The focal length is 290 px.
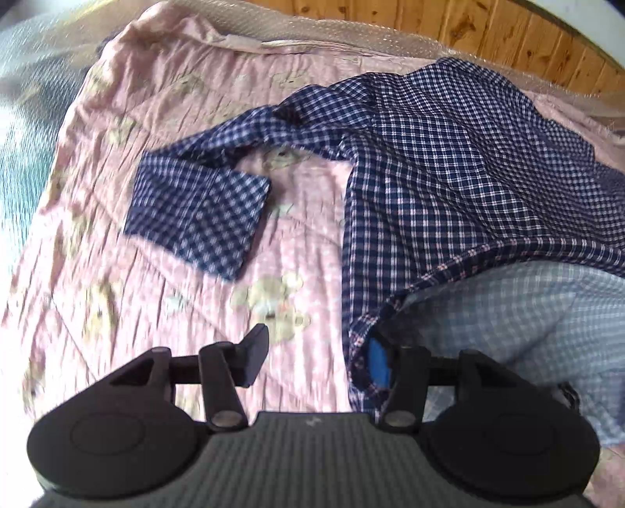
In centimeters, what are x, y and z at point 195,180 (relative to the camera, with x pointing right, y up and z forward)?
(-11.7, 8.6, 26.0)

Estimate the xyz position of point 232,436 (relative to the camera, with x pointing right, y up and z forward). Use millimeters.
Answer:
(-17, -36, 53)

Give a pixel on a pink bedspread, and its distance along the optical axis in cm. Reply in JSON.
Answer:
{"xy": [164, 273], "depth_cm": 23.3}

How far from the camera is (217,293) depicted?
0.740ft

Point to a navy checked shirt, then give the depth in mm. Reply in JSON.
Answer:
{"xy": [461, 156], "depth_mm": 277}

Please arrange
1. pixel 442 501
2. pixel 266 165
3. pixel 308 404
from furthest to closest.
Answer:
pixel 266 165
pixel 308 404
pixel 442 501

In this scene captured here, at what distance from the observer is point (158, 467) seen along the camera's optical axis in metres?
0.040

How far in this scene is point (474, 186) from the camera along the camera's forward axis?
0.263 metres

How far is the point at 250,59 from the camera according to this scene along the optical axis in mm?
383

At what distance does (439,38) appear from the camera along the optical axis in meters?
0.372

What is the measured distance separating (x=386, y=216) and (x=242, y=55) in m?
0.386

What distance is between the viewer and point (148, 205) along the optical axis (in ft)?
0.783

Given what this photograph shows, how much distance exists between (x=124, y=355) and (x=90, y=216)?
18.1cm

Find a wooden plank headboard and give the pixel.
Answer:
[508, 27]

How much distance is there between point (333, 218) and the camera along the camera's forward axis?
259 millimetres

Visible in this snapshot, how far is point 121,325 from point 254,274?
0.130 m

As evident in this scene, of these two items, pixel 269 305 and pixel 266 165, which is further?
pixel 266 165

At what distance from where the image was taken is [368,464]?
0.047 m

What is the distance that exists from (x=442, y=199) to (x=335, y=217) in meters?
0.104

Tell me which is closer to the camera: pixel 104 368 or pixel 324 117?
pixel 104 368
